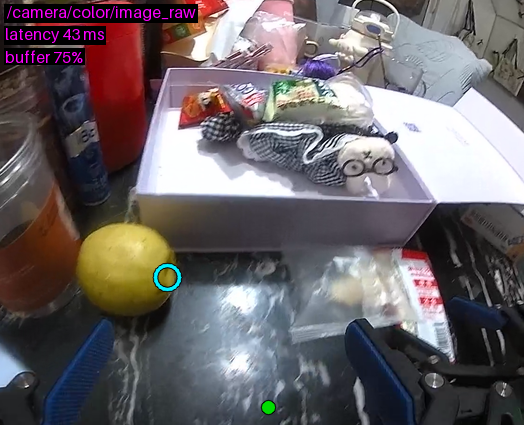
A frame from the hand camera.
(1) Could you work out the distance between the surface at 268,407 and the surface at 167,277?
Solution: approximately 9.7cm
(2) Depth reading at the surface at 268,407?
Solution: approximately 13.9cm
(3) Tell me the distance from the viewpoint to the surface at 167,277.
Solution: approximately 15.0cm
